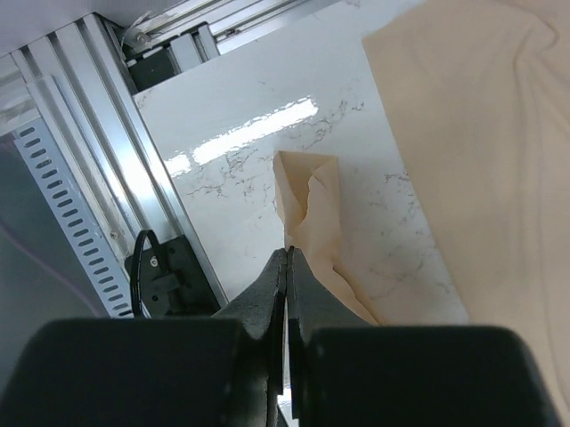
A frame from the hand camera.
**Question:** From this vantage point, how far off is the spot at pixel (522, 253)? In mm, please. Roughly is fine.
**Answer:** 337

**Question:** What's the distance between the spot at pixel (478, 296) and the spot at pixel (522, 253)? In mm, please. Roughly is fine.
**Answer:** 59

**Question:** What distance separates the spot at pixel (127, 83) from the camera? In mm, please. Roughly is fine.
**Answer:** 328

**Question:** Quick one: depth of the spot at pixel (478, 296)? In mm, please. Roughly is fine.
**Answer:** 350

**Question:** How far apart are the spot at pixel (444, 106) and the spot at pixel (127, 83) in real space, point to point? In mm, please. Roughly is fine.
**Answer:** 294

